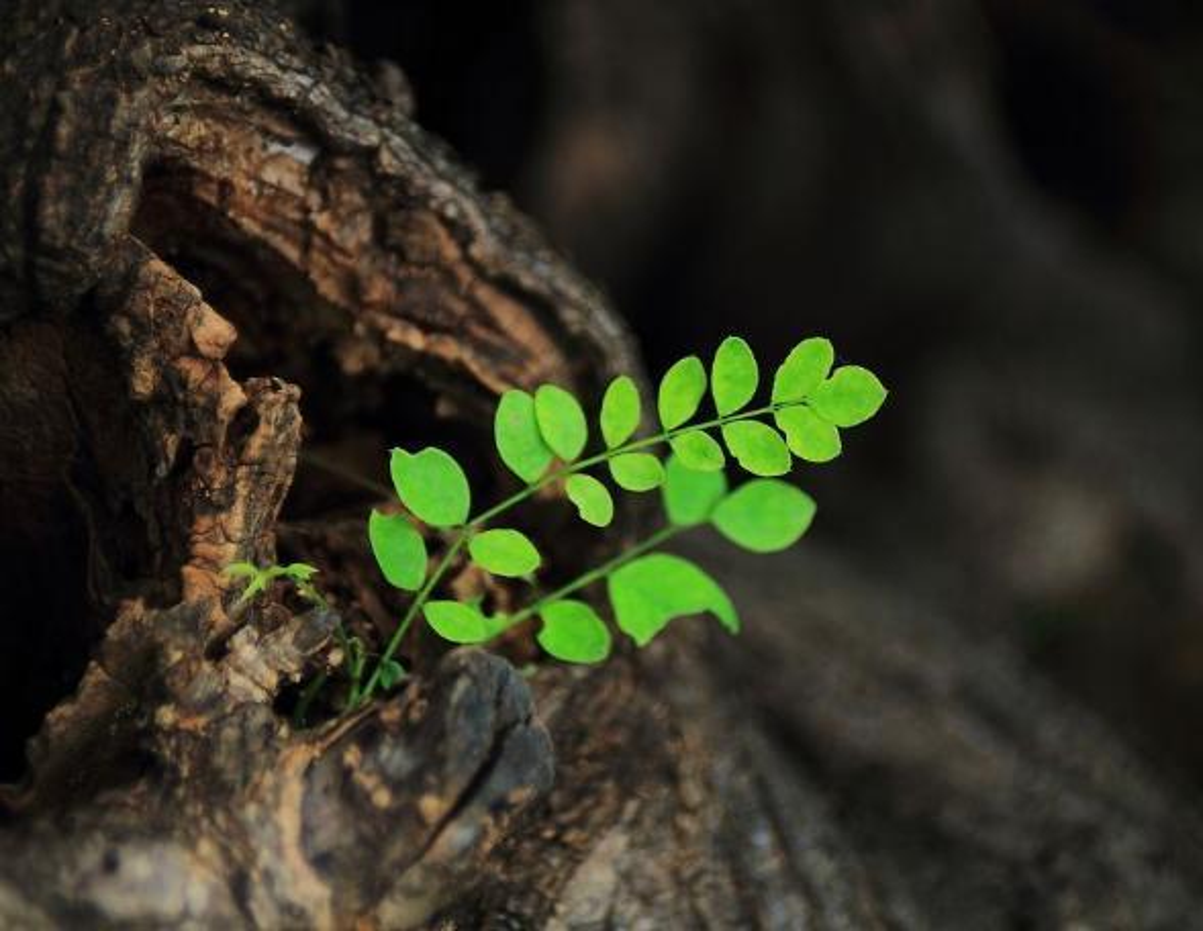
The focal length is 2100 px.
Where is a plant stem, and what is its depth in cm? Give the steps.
Pixel: (519, 499)
Edges: (348, 703), (801, 401)
Apparent size = √((801 − 348)² + (703 − 401)²) = 544 px
Physical size ≈ 9.0 cm
Depth = focal length × physical size ÷ apparent size = 2100 × 9.0 ÷ 544 = 34.7 cm
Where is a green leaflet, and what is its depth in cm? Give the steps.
Pixel: (664, 595)
Edges: (609, 593), (730, 599)
Apparent size = √((730 − 609)² + (599 − 593)²) = 121 px
Physical size ≈ 2.1 cm
Depth = focal length × physical size ÷ apparent size = 2100 × 2.1 ÷ 121 = 36.4 cm
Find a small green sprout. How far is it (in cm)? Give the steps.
Pixel: (628, 466)
Edges: (248, 595), (885, 393)
Apparent size = √((885 − 248)² + (595 − 393)²) = 668 px
Physical size ≈ 11.2 cm
Depth = focal length × physical size ÷ apparent size = 2100 × 11.2 ÷ 668 = 35.2 cm
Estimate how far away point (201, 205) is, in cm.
36.6
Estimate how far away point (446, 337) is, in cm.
38.9
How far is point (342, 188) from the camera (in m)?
0.374
